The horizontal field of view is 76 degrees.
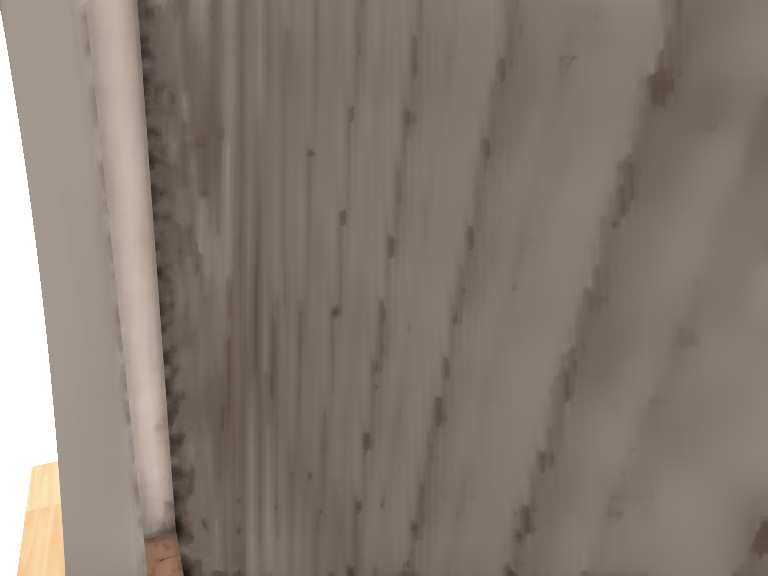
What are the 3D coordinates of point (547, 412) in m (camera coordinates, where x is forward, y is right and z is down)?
(0.132, 0.044, 0.033)

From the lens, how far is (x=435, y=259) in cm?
17.1

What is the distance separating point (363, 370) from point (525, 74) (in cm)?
14.8

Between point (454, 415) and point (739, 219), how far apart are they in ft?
0.352

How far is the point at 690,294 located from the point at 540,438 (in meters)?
0.058

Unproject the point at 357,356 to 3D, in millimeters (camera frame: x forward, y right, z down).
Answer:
(236, -13, 33)

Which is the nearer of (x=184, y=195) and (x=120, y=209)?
(x=184, y=195)

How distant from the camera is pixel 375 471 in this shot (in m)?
0.231

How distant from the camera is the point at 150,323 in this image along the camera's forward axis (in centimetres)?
137.6

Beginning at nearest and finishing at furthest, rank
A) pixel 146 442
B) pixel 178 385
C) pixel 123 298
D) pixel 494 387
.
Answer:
pixel 494 387 → pixel 178 385 → pixel 123 298 → pixel 146 442

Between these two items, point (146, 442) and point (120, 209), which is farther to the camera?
point (146, 442)

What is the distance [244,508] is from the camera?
533 mm

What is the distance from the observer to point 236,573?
24.54 inches

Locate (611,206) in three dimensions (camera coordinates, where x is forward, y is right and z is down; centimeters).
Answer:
(10.9, 5.1, -1.8)

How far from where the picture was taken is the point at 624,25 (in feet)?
0.337

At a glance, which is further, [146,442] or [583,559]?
[146,442]

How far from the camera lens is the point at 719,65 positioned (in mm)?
88

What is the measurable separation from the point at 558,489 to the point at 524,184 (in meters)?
0.082

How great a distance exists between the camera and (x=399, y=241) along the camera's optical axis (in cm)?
19.2

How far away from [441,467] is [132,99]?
1247mm

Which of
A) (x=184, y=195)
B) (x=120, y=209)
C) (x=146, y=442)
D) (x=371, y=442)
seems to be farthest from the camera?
(x=146, y=442)

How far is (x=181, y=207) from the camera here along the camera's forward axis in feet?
2.477

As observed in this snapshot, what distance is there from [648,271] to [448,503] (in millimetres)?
116
